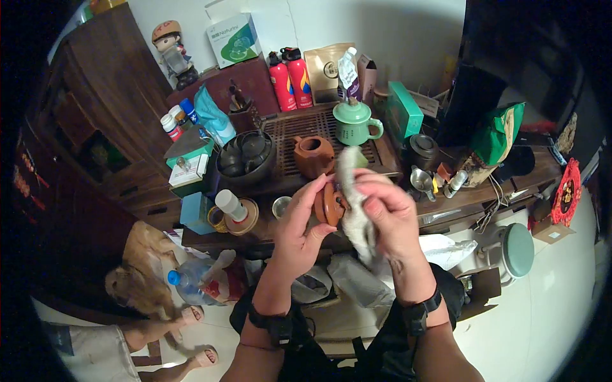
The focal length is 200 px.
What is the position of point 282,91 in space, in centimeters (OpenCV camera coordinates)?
(-10.8, -36.8, 62.3)

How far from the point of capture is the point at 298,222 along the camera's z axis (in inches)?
8.89

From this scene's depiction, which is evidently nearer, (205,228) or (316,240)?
(316,240)

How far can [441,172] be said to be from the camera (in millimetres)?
481

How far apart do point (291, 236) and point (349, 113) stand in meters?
0.343

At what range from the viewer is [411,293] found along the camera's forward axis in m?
0.245

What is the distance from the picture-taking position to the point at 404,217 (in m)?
0.216

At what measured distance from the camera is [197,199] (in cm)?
48.7

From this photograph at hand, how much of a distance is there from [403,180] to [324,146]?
0.818ft

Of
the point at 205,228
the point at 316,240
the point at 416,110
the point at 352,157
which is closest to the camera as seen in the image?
the point at 316,240

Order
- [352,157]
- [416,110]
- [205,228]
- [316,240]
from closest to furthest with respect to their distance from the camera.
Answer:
[316,240], [352,157], [416,110], [205,228]

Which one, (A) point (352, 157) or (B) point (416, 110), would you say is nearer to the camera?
(A) point (352, 157)

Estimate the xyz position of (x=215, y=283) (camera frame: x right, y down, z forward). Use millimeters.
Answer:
(-324, 290, 550)

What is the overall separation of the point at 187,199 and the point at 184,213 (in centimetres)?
4.0

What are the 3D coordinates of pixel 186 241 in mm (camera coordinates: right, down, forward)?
(-429, 156, 552)

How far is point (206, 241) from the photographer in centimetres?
57.0

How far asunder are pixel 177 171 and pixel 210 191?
13.5 cm

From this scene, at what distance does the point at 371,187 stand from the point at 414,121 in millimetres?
350

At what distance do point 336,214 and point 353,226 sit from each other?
28 mm

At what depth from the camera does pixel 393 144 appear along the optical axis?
0.593 meters

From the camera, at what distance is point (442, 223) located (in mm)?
667

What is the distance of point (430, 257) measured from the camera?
546 mm
